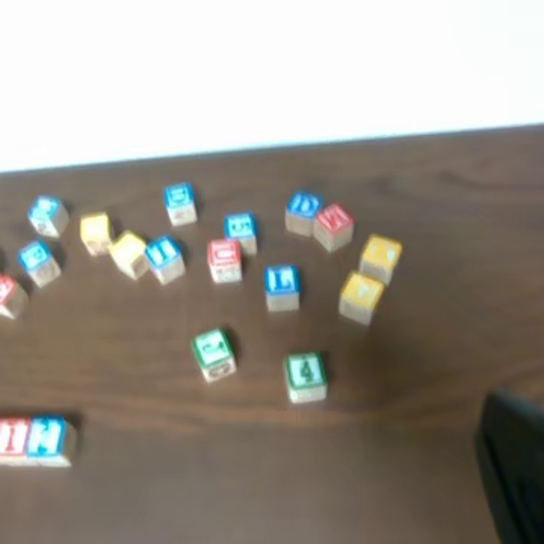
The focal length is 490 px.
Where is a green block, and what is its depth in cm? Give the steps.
Location: (212, 346)
Endpoints: (195, 356), (227, 340)
Size in the image = √((227 - 195)² + (356 - 340)²) = 36 px
Real size ≈ 3.2 cm
Distance = focal length · real size / size in the image = 490 · 3.2 / 36 = 43.6 cm
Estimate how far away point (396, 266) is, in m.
0.486
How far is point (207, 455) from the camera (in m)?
0.407
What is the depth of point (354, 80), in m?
0.533
